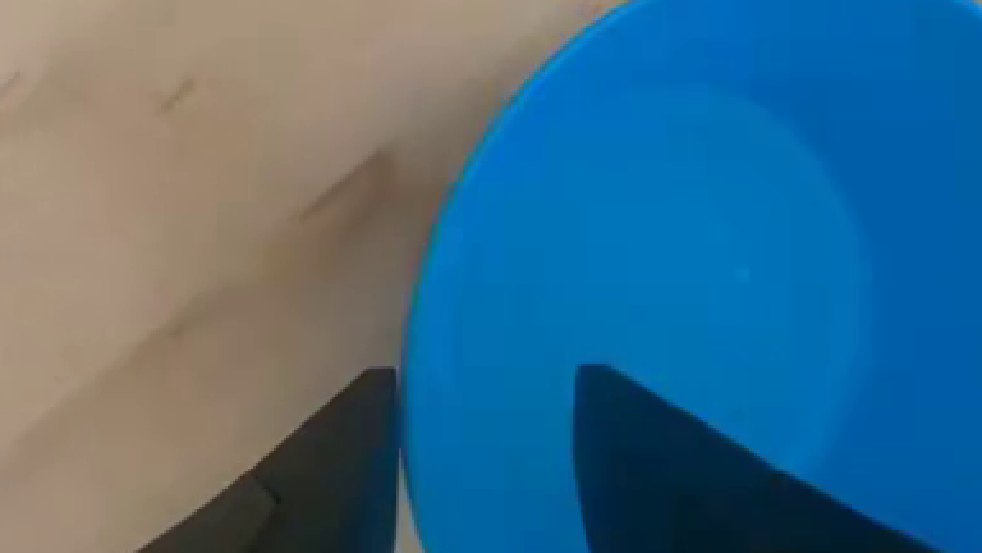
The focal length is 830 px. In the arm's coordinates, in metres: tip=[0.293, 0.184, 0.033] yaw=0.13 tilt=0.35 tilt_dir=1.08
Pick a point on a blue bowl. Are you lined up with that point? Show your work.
Blue bowl: pixel (783, 213)
Where the gripper would land: (442, 357)
Offset right in the picture ≈ 0.065 m
Offset up in the picture ≈ 0.024 m
Picture right, in the arm's axes = (cos(yaw), sin(yaw)) = (cos(0.13), sin(0.13)) = (0.992, 0.130)
Picture up, in the arm's axes = (-sin(yaw), cos(yaw)) = (-0.130, 0.992)
Move = offset right * picture right + offset up * picture up = 0.065 * (0.992, 0.130) + 0.024 * (-0.130, 0.992) = (0.061, 0.032) m
Goal = tip + move = (0.293, 0.184) + (0.061, 0.032) = (0.354, 0.216) m
Distance to move = sqrt(0.061^2 + 0.032^2) = 0.069 m
Lined up (within 0.02 m)? 0.069 >= 0.02, so no
